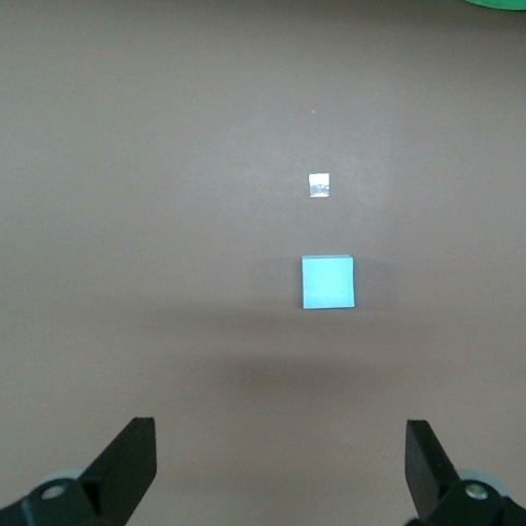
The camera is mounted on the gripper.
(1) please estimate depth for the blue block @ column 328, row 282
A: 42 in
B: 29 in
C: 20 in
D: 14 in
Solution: C
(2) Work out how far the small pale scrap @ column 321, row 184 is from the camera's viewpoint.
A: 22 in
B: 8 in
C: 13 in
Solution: A
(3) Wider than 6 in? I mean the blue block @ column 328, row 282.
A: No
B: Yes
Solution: A
